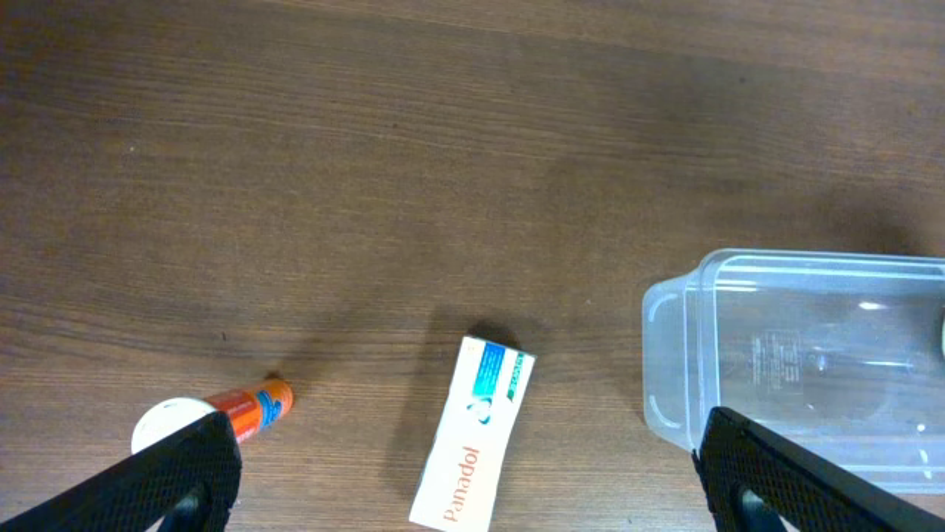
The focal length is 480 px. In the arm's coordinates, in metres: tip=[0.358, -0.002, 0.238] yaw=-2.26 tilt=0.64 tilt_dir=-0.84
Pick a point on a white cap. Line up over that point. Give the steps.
White cap: pixel (174, 413)
Where the gripper would land: (432, 374)
Offset right in the picture ~ -0.107 m
Offset up in the picture ~ -0.009 m
Picture right, in the arm's axes = (cos(yaw), sin(yaw)) = (cos(-2.26), sin(-2.26)) = (-0.636, -0.772)
Picture up, in the arm's axes = (-sin(yaw), cos(yaw)) = (0.772, -0.636)
Move = offset right * picture right + offset up * picture up = -0.107 * (-0.636, -0.772) + (-0.009) * (0.772, -0.636) = (0.061, 0.088) m
Goal = tip + move = (0.358, -0.002) + (0.061, 0.088) = (0.419, 0.086) m
Length of the move = sqrt(0.061**2 + 0.088**2) = 0.107 m
Lined up already (within 0.02 m)? 0.107 >= 0.02, so no
